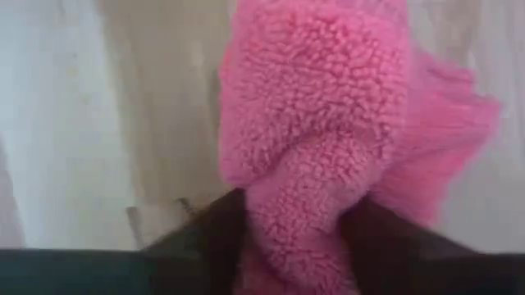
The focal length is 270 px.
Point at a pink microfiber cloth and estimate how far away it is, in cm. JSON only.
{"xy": [329, 123], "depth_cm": 7.4}
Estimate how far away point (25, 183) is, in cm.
9.0
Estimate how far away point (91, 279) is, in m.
0.035
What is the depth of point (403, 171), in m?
0.092
